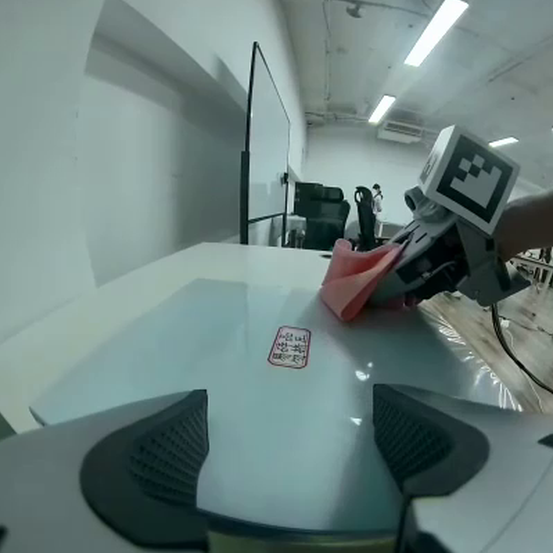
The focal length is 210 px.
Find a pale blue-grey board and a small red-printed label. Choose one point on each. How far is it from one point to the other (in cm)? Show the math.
Pale blue-grey board: at (248, 358), depth ≈ 14.7 cm
Small red-printed label: at (288, 347), depth ≈ 16.3 cm
Gap across the image ≈ 2.9 cm
Depth gap = 16.3 - 14.7 = 1.6 cm
Distance = √(gap across the image² + depth gap²) = √(2.9² + 1.6²) = 3.3 cm
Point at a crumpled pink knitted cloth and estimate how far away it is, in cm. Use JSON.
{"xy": [356, 277], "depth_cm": 19.4}
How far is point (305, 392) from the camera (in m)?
0.122
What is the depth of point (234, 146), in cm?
127.3
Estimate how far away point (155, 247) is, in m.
0.749
